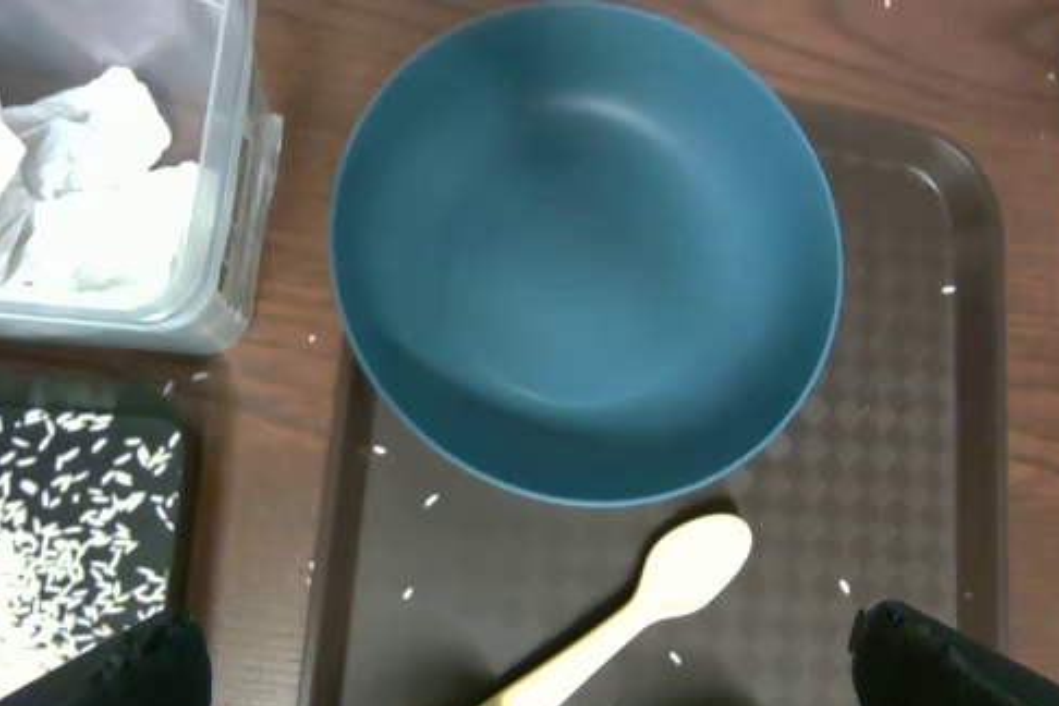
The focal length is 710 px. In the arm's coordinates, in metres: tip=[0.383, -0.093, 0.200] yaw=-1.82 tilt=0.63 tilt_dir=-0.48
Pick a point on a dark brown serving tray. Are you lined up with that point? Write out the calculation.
Dark brown serving tray: at (465, 580)
Going straight down, the gripper lands at: (440, 550)
Offset right in the picture ≈ 0.010 m
Offset up in the picture ≈ -0.012 m
Picture right, in the arm's axes = (cos(yaw), sin(yaw)) = (cos(-1.82), sin(-1.82)) = (-0.247, -0.969)
Picture up, in the arm's axes = (-sin(yaw), cos(yaw)) = (0.969, -0.247)
Move = offset right × picture right + offset up × picture up = 0.010 × (-0.247, -0.969) + (-0.012) × (0.969, -0.247) = (-0.014, -0.007) m
New position = tip + move = (0.383, -0.093) + (-0.014, -0.007) = (0.369, -0.100) m
Distance to move = √((-0.014)² + (-0.007)²) = 0.016 m
Lined up (within 0.02 m)? 0.016 < 0.02, so yes
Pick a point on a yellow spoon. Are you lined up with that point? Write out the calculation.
Yellow spoon: at (698, 556)
Going straight down, the gripper lands at: (440, 550)
Offset right in the picture ≈ 0.110 m
Offset up in the picture ≈ -0.002 m
Picture right, in the arm's axes = (cos(yaw), sin(yaw)) = (cos(-1.82), sin(-1.82)) = (-0.247, -0.969)
Picture up, in the arm's axes = (-sin(yaw), cos(yaw)) = (0.969, -0.247)
Move = offset right × picture right + offset up × picture up = 0.110 × (-0.247, -0.969) + (-0.002) × (0.969, -0.247) = (-0.029, -0.106) m
New position = tip + move = (0.383, -0.093) + (-0.029, -0.106) = (0.354, -0.199) m
Distance to move = √((-0.029)² + (-0.106)²) = 0.110 m
Lined up (within 0.02 m)? 0.110 ≥ 0.02, so no
